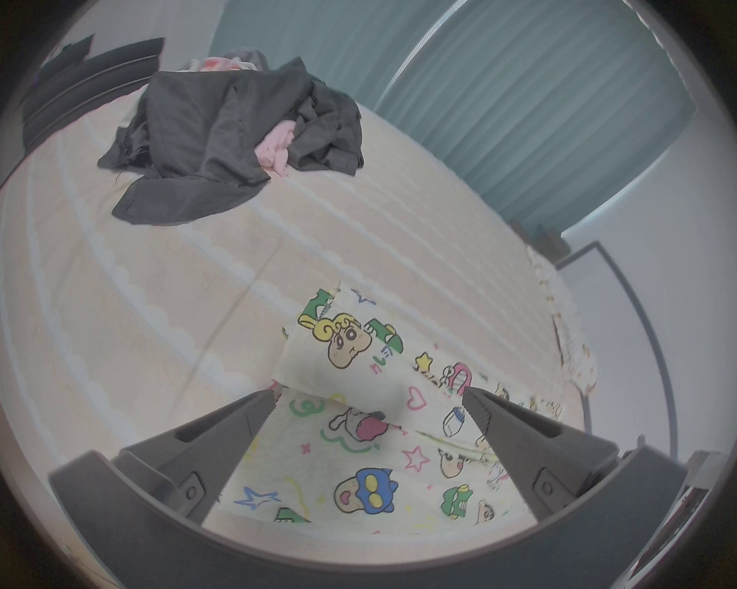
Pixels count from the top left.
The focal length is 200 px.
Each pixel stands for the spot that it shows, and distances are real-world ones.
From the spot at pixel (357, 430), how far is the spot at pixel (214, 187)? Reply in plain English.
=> They're about 257 mm apart.
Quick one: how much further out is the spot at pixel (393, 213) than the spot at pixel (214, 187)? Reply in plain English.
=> Looks like 181 mm.
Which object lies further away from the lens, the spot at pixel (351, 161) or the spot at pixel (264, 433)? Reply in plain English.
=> The spot at pixel (351, 161), by depth.
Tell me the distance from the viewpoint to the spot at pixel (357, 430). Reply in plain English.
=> I'd say 128 mm.
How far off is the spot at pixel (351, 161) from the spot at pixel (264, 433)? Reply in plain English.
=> I get 407 mm.
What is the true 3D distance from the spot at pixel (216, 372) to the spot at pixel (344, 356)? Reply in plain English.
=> 95 mm or so.
